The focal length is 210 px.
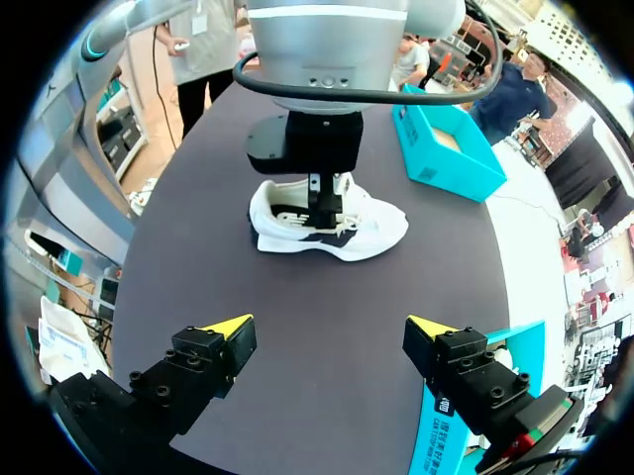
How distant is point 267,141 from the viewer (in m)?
0.184

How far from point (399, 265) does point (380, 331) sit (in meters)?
0.136

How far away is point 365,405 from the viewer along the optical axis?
281 mm

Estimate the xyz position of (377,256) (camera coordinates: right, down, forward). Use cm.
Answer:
(9.2, 2.6, 40.0)

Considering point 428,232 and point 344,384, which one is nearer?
point 344,384

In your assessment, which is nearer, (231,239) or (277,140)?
(277,140)

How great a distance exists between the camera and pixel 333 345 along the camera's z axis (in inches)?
12.56

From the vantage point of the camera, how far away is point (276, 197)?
324mm

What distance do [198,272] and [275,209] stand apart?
0.183m

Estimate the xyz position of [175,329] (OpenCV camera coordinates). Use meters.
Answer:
(-0.271, 0.150, 0.268)

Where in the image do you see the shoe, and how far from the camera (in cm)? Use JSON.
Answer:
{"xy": [371, 226], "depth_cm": 34.4}

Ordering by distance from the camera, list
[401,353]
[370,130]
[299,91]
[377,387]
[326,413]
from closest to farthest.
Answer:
[299,91]
[326,413]
[377,387]
[401,353]
[370,130]

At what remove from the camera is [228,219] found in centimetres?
37.1

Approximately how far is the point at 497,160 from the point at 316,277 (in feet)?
2.137

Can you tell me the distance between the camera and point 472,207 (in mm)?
534

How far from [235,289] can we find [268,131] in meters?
0.258

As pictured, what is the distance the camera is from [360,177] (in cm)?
47.6

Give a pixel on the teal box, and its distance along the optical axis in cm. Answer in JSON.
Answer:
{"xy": [446, 148], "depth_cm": 39.6}

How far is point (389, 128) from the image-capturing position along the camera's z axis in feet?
1.978
